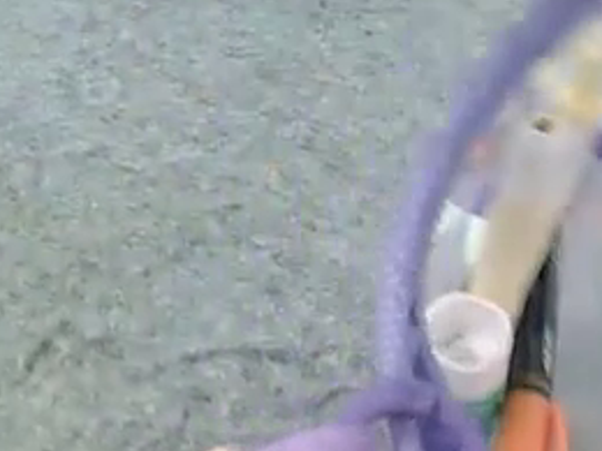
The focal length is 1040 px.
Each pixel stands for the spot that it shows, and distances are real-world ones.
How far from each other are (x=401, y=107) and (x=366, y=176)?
0.168 ft

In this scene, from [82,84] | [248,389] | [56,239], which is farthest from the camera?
[82,84]

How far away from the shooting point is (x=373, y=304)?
0.373 meters

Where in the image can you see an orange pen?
[533, 449]

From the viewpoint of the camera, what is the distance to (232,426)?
32.9cm

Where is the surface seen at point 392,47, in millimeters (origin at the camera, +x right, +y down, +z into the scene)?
(42, -82, 503)

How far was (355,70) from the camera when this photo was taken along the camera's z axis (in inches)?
19.15

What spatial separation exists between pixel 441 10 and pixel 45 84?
0.197m

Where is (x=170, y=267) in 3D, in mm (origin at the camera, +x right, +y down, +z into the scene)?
(-48, 15, 383)

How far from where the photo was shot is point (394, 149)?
442mm

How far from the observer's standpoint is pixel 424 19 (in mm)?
524

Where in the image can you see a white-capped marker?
[475,343]

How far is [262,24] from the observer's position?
0.515 meters

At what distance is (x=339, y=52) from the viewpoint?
1.636ft

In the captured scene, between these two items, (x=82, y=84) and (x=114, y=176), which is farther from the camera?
(x=82, y=84)

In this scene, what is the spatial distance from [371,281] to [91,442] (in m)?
0.121

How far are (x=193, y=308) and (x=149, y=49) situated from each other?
0.168m

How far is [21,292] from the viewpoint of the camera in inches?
14.57
